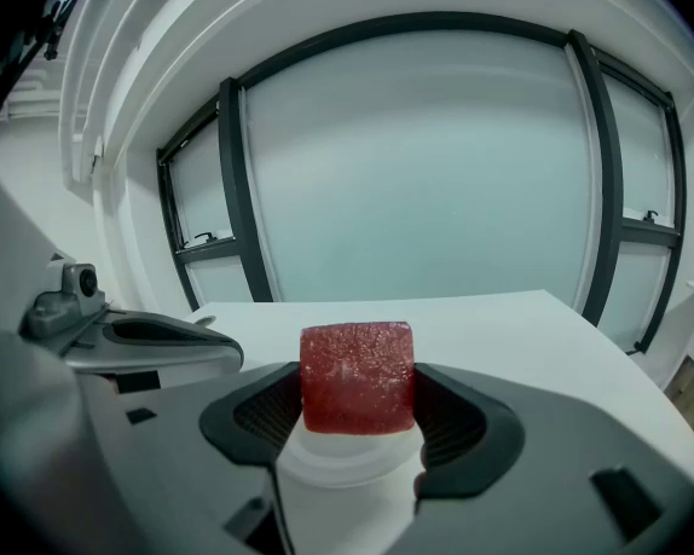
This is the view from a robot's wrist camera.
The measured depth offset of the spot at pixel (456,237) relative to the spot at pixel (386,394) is 538 millimetres.
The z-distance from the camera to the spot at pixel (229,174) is 718 millimetres.
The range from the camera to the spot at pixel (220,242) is 924 millimetres.
